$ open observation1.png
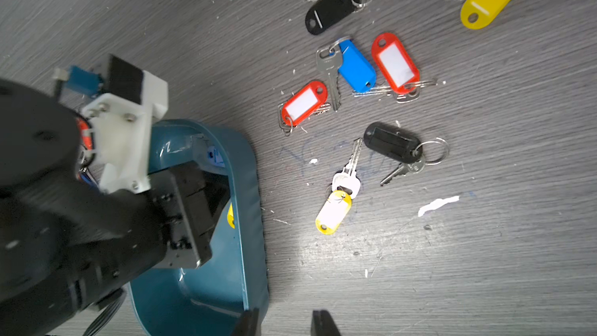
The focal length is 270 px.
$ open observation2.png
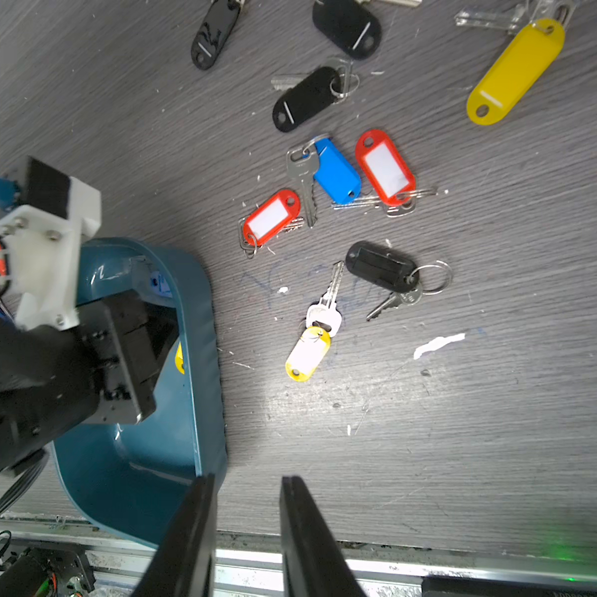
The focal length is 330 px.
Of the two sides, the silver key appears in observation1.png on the right.
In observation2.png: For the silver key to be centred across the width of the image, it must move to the left.
